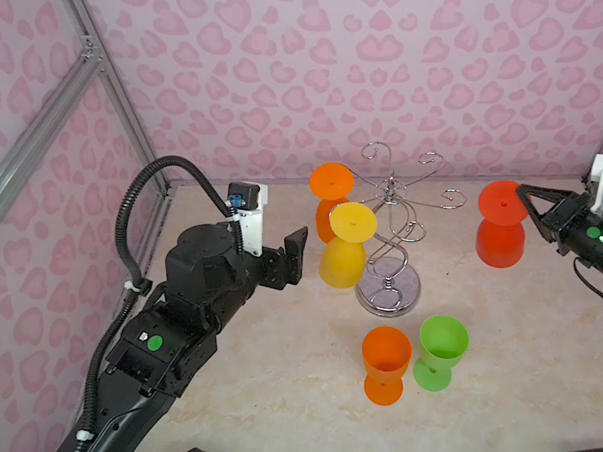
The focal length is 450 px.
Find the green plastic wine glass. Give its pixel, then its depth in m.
(445, 339), 0.824 m
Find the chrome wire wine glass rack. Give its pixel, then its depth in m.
(389, 284), 0.995 m
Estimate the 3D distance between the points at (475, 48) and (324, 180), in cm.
48.6
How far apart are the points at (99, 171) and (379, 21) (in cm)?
68.9
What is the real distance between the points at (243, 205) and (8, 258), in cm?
48.2
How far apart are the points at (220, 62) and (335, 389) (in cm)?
73.8
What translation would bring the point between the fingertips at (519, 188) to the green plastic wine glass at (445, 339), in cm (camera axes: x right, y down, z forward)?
-7.7, 26.7, 15.9
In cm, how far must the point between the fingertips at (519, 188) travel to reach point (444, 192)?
12.2
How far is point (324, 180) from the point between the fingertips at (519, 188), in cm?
31.4
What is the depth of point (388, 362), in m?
0.80
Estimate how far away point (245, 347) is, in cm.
93.6
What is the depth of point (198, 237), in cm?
47.6
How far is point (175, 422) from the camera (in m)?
0.84
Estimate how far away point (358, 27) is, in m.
0.95
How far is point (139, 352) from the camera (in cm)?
44.8
